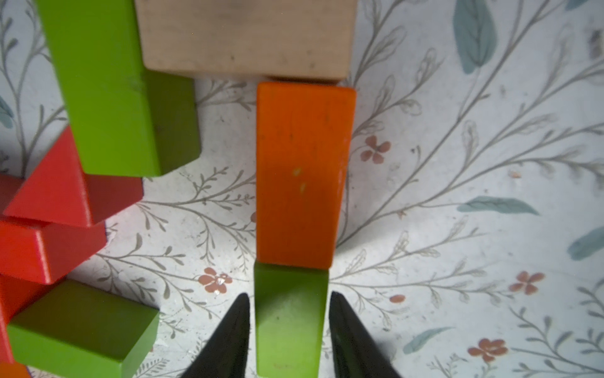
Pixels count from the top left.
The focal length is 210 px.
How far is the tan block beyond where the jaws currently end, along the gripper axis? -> around 0.6 cm
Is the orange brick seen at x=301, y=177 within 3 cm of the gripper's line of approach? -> nope
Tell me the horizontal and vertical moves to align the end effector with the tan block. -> 1.2 cm left and 9.6 cm up
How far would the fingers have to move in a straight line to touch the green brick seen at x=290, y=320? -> around 0.7 cm
